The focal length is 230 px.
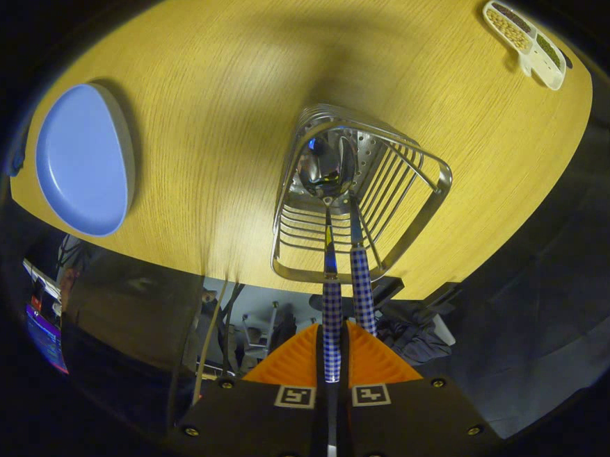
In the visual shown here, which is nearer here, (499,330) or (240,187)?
(240,187)

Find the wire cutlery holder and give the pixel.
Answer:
[434,185]

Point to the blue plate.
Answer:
(83, 160)

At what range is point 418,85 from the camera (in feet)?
0.452

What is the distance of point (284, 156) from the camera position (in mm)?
190

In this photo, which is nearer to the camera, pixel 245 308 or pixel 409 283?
pixel 409 283

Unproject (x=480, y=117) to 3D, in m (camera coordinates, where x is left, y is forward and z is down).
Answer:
(-0.167, 0.150, -0.132)

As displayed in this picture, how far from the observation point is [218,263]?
0.923 ft

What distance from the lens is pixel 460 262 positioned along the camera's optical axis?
32.5 cm

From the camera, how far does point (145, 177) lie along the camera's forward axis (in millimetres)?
187

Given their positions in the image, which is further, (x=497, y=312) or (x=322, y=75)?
(x=497, y=312)

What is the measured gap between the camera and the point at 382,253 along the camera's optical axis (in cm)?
29.2

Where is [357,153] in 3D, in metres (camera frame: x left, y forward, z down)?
(-0.043, 0.182, -0.075)

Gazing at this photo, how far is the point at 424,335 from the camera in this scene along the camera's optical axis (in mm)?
691

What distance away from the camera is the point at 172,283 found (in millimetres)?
403

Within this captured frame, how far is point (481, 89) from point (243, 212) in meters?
0.285

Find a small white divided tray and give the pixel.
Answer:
(528, 43)

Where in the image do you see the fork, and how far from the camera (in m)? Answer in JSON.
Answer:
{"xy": [361, 289], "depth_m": 0.136}

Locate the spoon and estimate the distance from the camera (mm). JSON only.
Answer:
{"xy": [326, 168], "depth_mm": 161}

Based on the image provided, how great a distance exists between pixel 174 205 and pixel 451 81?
30.2cm

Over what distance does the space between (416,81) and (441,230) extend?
0.715 ft

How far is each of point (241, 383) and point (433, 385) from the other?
72 mm
